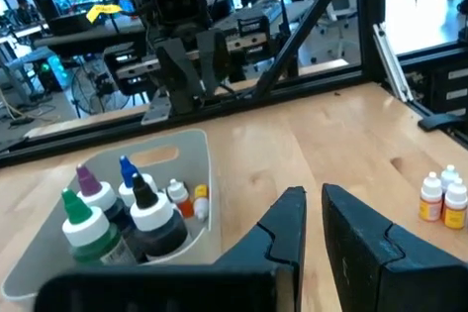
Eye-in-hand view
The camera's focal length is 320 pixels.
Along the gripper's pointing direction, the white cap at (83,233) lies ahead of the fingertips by 8.9 centimeters.
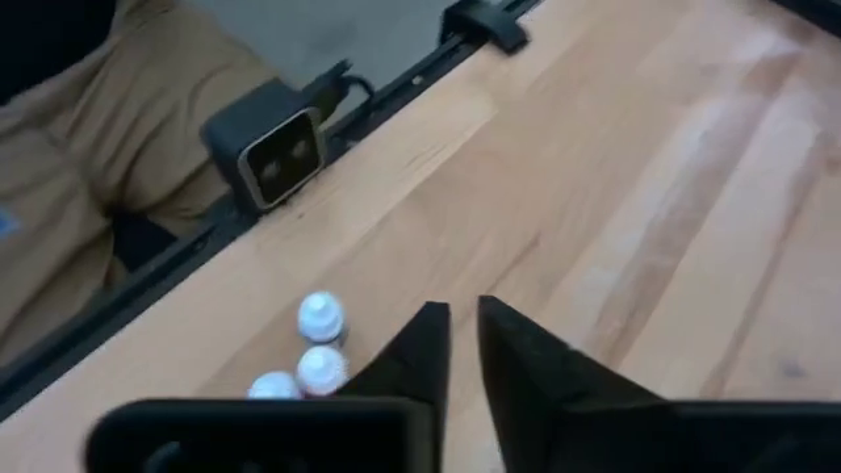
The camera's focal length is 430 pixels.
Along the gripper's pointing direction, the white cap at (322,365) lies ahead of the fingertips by 2.8 centimeters.
